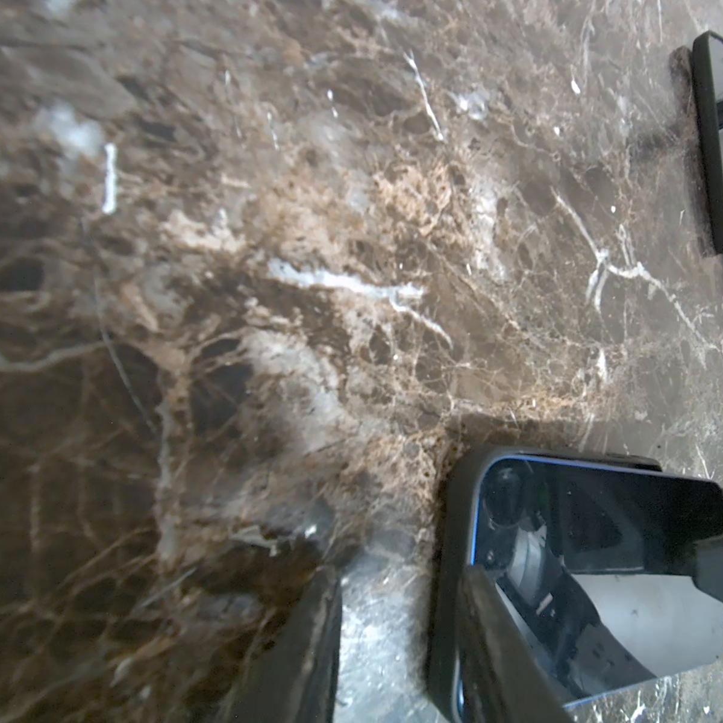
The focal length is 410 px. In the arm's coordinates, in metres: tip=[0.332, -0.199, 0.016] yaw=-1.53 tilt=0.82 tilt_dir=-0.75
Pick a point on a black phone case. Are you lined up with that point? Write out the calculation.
Black phone case: pixel (701, 53)
Where the gripper would land if it went straight down: (361, 575)
Error right in the picture ≈ 0.285 m
Error up in the picture ≈ 0.272 m
Picture right, in the arm's axes = (cos(yaw), sin(yaw)) = (cos(-1.53), sin(-1.53)) = (0.041, -0.999)
Picture up, in the arm's axes = (-sin(yaw), cos(yaw)) = (0.999, 0.041)
Move = error right · picture right + error up · picture up = 0.285 · (0.041, -0.999) + 0.272 · (0.999, 0.041) = (0.283, -0.274) m
New position = tip + move = (0.332, -0.199) + (0.283, -0.274) = (0.615, -0.473) m
Distance to move = √(0.283² + (-0.274)²) = 0.394 m
Lined up (within 0.02 m)? 0.394 ≥ 0.02, so no
